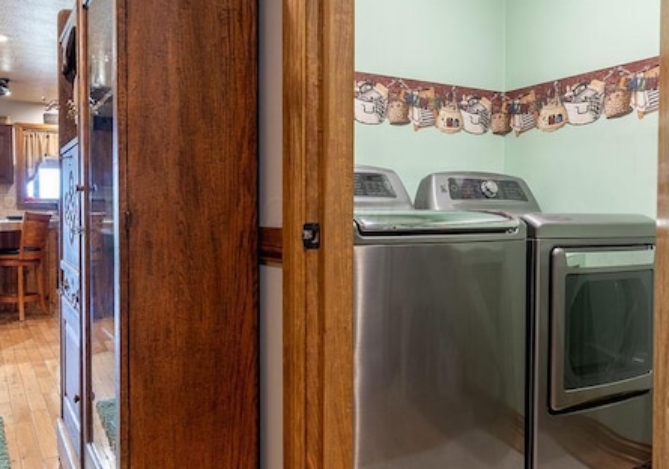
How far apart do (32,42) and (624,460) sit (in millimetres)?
5577

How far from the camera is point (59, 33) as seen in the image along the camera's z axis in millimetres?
2302

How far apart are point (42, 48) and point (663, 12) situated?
19.4 ft

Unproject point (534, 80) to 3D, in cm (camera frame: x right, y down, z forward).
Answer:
(104, -80, 281)

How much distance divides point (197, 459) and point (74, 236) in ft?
3.34

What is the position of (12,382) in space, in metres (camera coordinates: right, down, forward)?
(-2.03, 0.93, 3.47)

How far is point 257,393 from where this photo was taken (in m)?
1.27

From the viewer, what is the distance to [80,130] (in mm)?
1624

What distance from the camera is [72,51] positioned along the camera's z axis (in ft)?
6.66

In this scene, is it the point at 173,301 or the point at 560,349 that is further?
the point at 560,349

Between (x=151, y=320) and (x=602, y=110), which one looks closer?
(x=151, y=320)

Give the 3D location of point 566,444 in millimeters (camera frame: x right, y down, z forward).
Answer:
(845, 763, 2028)

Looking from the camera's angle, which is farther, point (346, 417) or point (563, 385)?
point (563, 385)

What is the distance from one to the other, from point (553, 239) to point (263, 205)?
1.20 m

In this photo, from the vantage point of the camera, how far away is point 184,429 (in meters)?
1.18

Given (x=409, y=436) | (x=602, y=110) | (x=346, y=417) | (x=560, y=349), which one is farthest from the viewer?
(x=602, y=110)

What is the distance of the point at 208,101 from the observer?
1.18 meters

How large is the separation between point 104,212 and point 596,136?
2229mm

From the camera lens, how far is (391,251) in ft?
5.18

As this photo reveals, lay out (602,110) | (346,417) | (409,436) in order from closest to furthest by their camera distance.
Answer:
(346,417)
(409,436)
(602,110)

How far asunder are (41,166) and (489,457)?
26.0 feet

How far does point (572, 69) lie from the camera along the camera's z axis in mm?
2657

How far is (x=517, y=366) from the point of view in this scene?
189 centimetres
